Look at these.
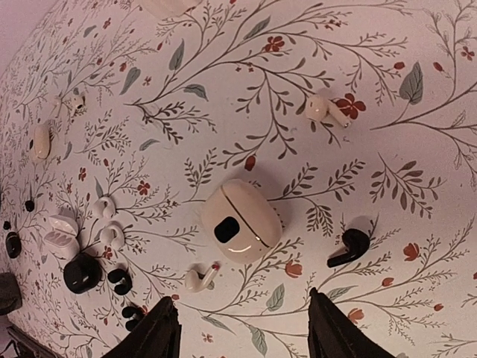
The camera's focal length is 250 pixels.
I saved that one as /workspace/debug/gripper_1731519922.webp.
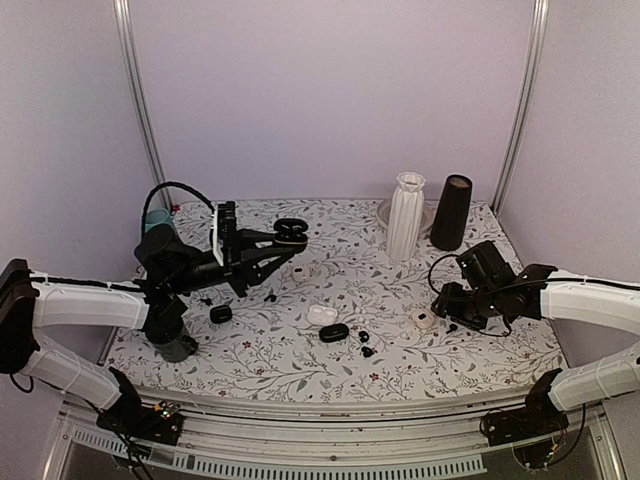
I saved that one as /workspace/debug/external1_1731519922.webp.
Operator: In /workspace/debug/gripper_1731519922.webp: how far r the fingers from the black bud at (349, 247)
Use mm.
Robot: 81
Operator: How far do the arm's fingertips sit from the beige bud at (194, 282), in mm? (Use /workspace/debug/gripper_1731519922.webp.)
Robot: 96
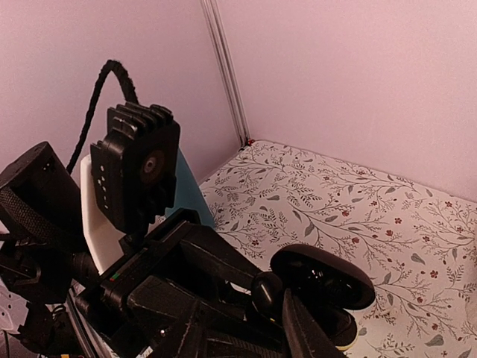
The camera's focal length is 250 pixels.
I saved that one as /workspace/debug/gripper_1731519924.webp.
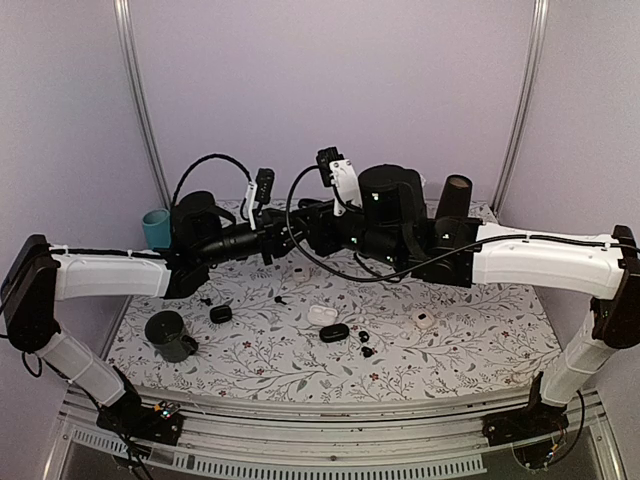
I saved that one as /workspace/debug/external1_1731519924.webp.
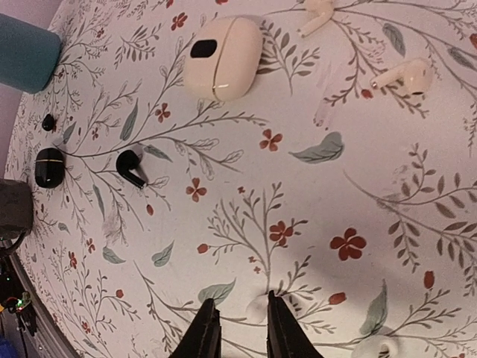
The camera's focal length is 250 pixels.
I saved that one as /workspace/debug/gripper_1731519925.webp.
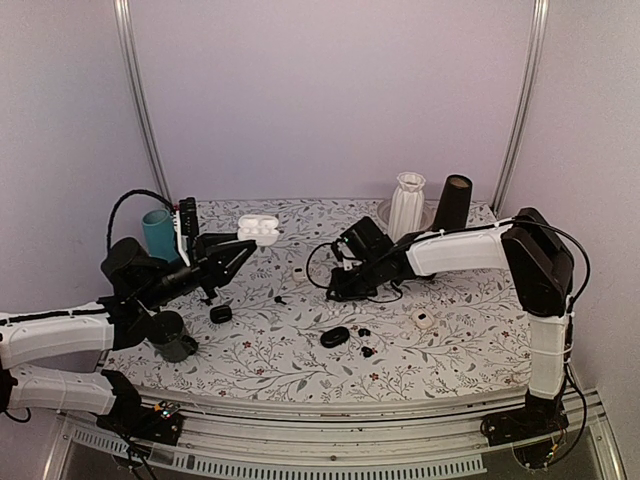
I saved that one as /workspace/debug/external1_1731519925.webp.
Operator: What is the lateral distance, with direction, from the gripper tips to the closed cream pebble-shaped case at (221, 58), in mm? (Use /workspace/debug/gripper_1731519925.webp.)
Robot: left 10
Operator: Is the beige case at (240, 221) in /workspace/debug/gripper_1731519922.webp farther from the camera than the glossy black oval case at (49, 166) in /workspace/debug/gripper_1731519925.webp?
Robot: no
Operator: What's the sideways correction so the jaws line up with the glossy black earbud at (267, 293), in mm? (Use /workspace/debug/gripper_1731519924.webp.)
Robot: right 10
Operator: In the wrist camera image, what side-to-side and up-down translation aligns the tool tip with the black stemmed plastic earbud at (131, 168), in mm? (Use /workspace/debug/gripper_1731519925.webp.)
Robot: left 80, up 19
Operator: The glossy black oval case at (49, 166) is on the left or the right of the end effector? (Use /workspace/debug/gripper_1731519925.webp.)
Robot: left
